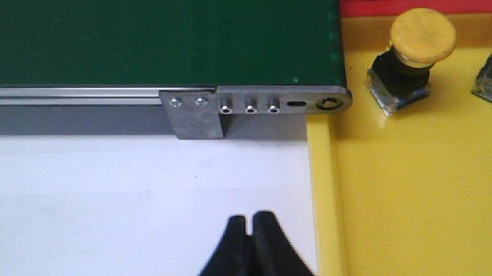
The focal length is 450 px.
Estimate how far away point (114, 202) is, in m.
0.31
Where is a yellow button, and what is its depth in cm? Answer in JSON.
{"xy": [422, 36], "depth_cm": 26.5}
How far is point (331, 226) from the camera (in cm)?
26.9
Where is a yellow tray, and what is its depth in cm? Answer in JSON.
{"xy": [429, 192], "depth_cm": 30.3}
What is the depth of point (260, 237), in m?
0.10
